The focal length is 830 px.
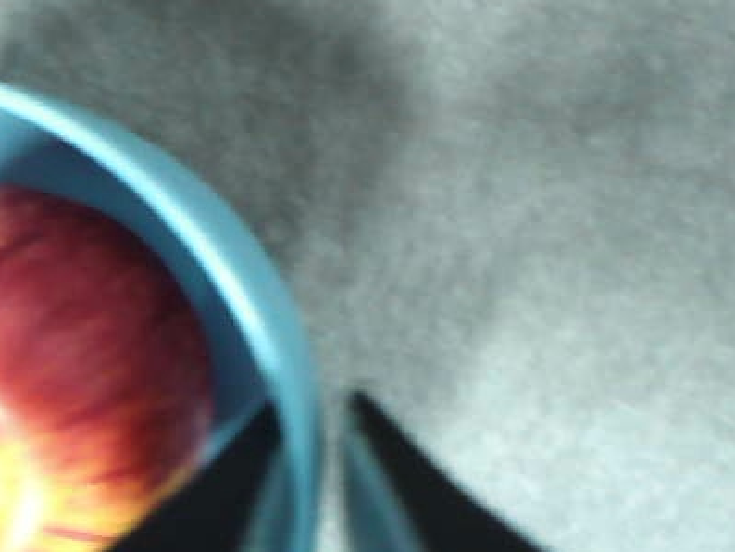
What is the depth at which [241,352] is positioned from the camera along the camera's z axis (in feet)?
0.479

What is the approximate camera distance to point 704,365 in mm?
154

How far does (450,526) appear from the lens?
3.53 inches

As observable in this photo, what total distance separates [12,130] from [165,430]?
5.9 cm

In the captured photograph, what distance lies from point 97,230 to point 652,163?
0.308ft

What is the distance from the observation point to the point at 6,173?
0.479 feet

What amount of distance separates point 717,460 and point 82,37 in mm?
144

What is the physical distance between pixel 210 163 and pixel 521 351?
0.230 ft

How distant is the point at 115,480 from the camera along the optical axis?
119 mm

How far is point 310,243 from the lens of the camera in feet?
0.533

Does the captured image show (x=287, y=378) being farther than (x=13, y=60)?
No

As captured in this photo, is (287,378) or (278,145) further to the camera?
(278,145)

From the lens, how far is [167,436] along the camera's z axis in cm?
12.5

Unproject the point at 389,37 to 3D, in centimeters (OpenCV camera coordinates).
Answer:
(0.4, -4.3, 15.0)

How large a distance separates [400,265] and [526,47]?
46 millimetres

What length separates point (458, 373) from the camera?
0.536 feet

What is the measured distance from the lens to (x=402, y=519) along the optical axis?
90mm

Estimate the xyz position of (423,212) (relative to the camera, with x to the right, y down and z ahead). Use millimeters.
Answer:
(10, -12, 157)

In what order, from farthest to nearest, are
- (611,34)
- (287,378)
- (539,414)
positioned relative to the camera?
(539,414) > (611,34) > (287,378)

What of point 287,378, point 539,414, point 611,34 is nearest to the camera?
point 287,378

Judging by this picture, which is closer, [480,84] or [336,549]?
[480,84]

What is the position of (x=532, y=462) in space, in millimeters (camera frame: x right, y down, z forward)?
(32, 36, 165)

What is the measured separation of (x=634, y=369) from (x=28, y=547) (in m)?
0.106
